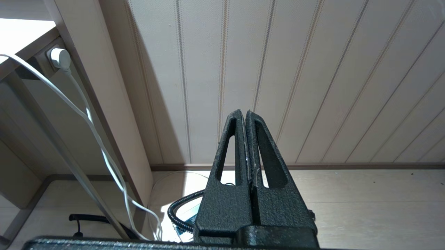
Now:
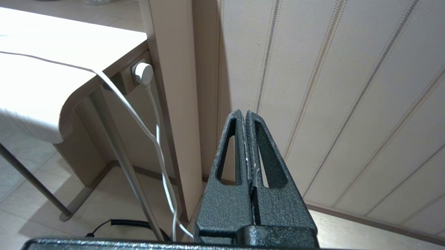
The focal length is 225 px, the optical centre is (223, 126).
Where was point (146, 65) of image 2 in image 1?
[61, 50]
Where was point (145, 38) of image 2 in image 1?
[54, 25]
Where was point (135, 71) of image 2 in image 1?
[50, 56]
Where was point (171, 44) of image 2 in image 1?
[84, 31]
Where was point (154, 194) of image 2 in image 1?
[105, 196]
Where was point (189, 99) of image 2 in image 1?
[117, 87]
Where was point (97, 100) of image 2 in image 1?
[15, 84]
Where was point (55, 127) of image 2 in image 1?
out of view
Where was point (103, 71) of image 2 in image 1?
[16, 54]
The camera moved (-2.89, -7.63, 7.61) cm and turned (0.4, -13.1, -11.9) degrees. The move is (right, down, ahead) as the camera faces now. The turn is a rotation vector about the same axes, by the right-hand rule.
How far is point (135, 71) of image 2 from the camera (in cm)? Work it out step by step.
Match in image 1: (50, 56)
Lens distortion: small
Without the rotation = (50, 56) rotated by (-0.4, 13.1, 11.9) degrees = (135, 41)
Parallax in y = 41 - 71 = -30 px
Pixels from centre = 41 - 126 = -85 px
Depth = (focal length * move down - pixels from centre * move ahead) / parallax = (225 * (-7.63) - (-85) * 7.61) / (-30) = (-1716.75 - (-646.85)) / (-30) = -1069.9 / (-30) = 35.7 cm
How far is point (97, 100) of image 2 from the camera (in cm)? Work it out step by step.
Match in image 1: (15, 84)
Lens distortion: small
Without the rotation = (15, 84) rotated by (-0.4, 13.1, 11.9) degrees = (105, 61)
Parallax in y = 61 - 100 = -39 px
Pixels from centre = 61 - 126 = -65 px
Depth = (focal length * move down - pixels from centre * move ahead) / parallax = (225 * (-7.63) - (-65) * 7.61) / (-39) = (-1716.75 - (-494.65)) / (-39) = -1222.1 / (-39) = 31.3 cm
